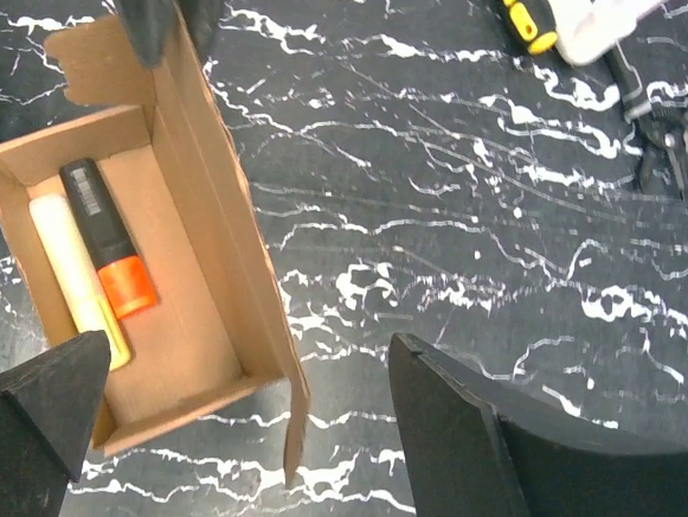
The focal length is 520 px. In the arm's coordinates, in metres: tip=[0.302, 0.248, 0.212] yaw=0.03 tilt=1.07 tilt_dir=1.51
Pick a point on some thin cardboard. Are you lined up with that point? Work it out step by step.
Thin cardboard: at (210, 339)
Going straight down, the gripper lands at: (209, 364)
Error right in the picture ≈ -0.001 m
Error up in the picture ≈ 0.016 m
Picture right, in the arm's axes = (cos(yaw), sin(yaw)) = (cos(0.03), sin(0.03)) = (1.000, 0.030)
Picture up, in the arm's axes = (-sin(yaw), cos(yaw)) = (-0.030, 1.000)
Move = error right · picture right + error up · picture up = -0.001 · (1.000, 0.030) + 0.016 · (-0.030, 1.000) = (-0.001, 0.016) m
New position = tip + move = (0.302, 0.248) + (-0.001, 0.016) = (0.301, 0.264) m
Length of the move = √((-0.001)² + 0.016²) = 0.016 m
Lined up (within 0.02 m)? 0.016 < 0.02, so yes
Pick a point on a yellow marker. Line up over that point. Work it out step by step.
Yellow marker: at (91, 312)
Going straight down, the gripper lands at: (209, 364)
Error right in the picture ≈ -0.073 m
Error up in the picture ≈ 0.031 m
Picture right, in the arm's axes = (cos(yaw), sin(yaw)) = (cos(0.03), sin(0.03)) = (1.000, 0.030)
Picture up, in the arm's axes = (-sin(yaw), cos(yaw)) = (-0.030, 1.000)
Move = error right · picture right + error up · picture up = -0.073 · (1.000, 0.030) + 0.031 · (-0.030, 1.000) = (-0.074, 0.029) m
New position = tip + move = (0.302, 0.248) + (-0.074, 0.029) = (0.228, 0.277) m
Length of the move = √((-0.074)² + 0.029²) = 0.079 m
Lined up before the move (within 0.02 m)? 0.079 ≥ 0.02, so no
